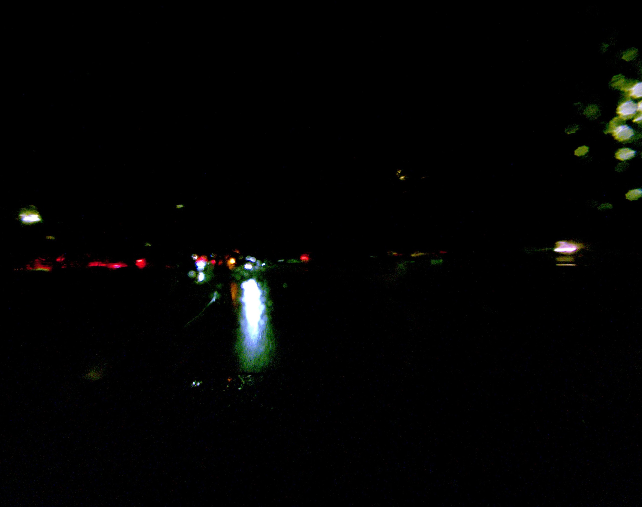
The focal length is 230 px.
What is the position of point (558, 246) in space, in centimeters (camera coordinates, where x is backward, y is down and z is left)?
(-2773, -118, -2909)

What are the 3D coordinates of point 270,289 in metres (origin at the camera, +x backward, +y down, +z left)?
(-10.59, 1.58, 2.42)

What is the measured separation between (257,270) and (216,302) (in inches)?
307

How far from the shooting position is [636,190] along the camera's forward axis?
32600mm

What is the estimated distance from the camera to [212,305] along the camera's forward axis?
24.8ft

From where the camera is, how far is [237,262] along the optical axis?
16.2 meters

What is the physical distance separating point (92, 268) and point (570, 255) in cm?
3910

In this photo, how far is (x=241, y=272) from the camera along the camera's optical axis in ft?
51.8

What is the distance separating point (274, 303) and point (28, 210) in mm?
7364

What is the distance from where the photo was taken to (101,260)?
7862 millimetres

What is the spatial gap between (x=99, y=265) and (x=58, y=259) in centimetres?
146

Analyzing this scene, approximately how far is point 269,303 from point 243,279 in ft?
27.5

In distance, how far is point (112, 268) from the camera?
8852 mm

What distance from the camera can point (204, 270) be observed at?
88.3 ft

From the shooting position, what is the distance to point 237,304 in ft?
25.3

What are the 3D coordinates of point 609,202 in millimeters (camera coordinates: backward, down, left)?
(-35034, -8234, -44637)

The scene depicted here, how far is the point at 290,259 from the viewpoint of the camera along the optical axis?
109 feet
